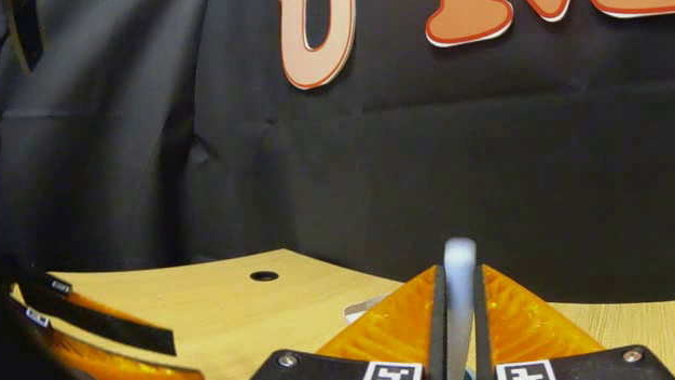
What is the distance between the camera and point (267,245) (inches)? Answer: I'd say 32.6 in.
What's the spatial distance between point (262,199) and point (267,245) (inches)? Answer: roughly 5.0 in
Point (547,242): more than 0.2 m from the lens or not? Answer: Yep.
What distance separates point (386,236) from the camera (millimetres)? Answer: The depth is 512 mm.
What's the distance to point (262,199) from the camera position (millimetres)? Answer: 809 mm.
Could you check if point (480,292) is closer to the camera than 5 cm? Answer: Nope.
